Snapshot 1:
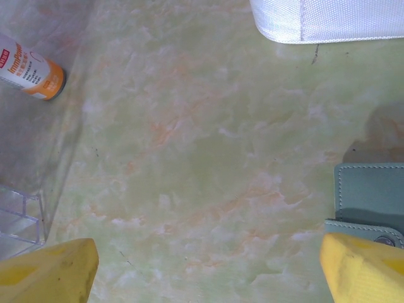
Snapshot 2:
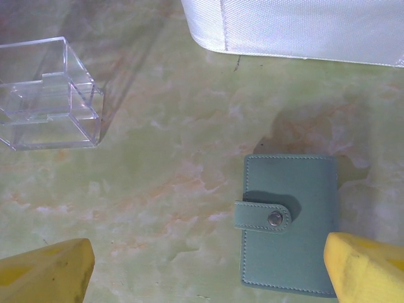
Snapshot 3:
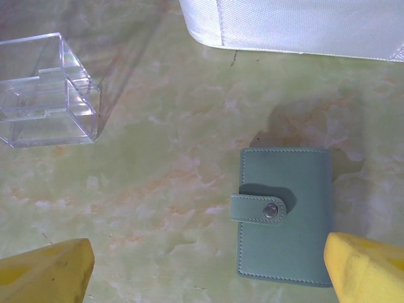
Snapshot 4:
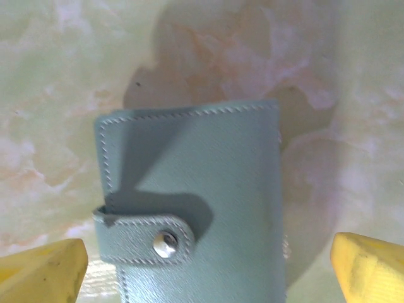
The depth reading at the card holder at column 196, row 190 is 95 millimetres.
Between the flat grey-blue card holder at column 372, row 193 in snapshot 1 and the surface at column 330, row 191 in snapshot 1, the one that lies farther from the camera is the surface at column 330, row 191 in snapshot 1.
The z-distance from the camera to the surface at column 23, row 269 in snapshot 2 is 70 millimetres.
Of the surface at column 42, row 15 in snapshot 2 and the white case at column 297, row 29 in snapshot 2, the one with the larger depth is the surface at column 42, row 15 in snapshot 2.
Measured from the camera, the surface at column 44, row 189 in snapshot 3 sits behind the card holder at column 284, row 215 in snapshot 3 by 67 millimetres.
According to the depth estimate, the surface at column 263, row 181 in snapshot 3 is 201 millimetres from the camera.
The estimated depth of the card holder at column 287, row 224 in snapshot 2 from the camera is 184 millimetres.
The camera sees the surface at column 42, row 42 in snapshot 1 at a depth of 371 millimetres.
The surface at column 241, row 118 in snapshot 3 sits 238 millimetres from the camera.
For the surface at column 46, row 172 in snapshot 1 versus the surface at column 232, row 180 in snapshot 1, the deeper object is the surface at column 46, row 172 in snapshot 1.
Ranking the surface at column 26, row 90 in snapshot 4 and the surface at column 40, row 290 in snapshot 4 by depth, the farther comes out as the surface at column 26, row 90 in snapshot 4.
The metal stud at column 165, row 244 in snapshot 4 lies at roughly 95 millimetres from the camera.
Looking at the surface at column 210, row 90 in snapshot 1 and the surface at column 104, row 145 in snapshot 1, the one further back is the surface at column 104, row 145 in snapshot 1.
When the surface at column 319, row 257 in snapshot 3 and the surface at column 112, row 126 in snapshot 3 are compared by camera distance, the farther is the surface at column 112, row 126 in snapshot 3.
